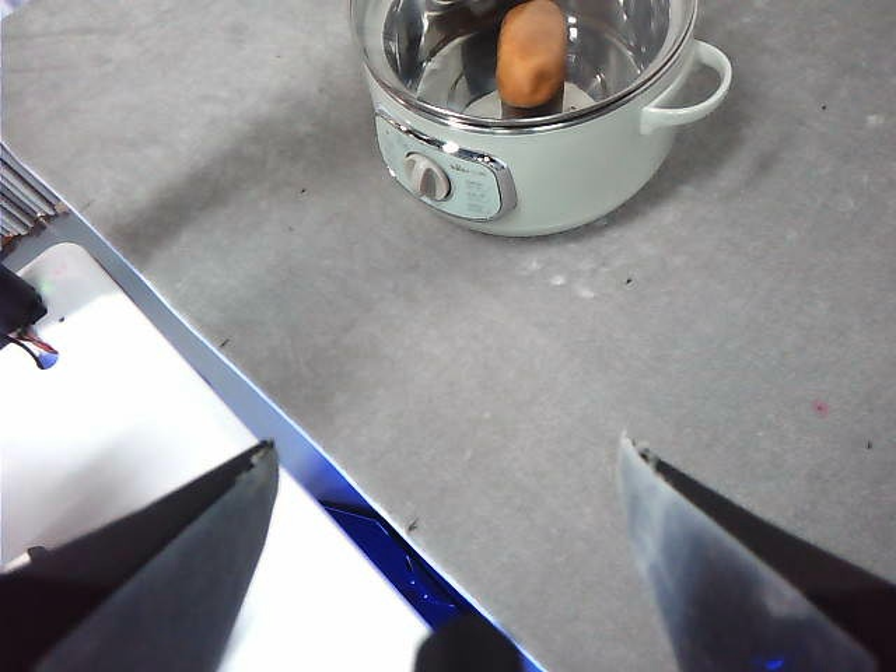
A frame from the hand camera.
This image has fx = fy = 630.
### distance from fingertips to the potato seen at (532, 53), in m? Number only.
0.414

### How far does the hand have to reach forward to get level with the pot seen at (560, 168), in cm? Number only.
32.2

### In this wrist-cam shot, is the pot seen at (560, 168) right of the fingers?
yes

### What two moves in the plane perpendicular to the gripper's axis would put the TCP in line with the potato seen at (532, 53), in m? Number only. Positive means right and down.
(0.056, -0.096)

